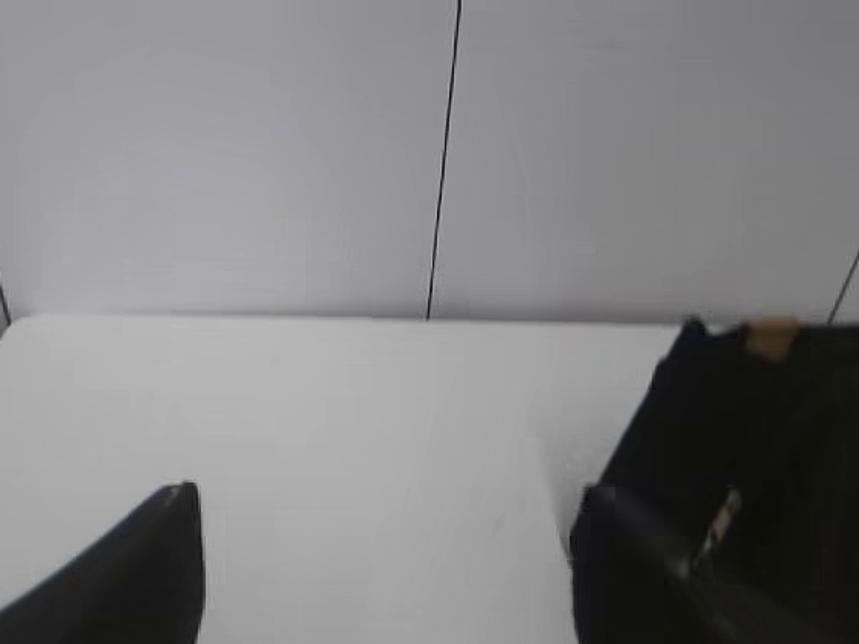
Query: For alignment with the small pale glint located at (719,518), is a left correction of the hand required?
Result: no
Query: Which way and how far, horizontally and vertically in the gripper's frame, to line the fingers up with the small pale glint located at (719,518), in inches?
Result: 6.6 in to the right, then 5.6 in down
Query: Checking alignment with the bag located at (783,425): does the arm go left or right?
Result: right
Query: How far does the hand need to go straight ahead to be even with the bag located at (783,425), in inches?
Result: 8.2 in
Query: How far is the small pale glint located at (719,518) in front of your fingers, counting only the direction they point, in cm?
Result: 21.5 cm
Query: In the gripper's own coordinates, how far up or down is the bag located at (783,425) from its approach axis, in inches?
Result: 3.4 in down
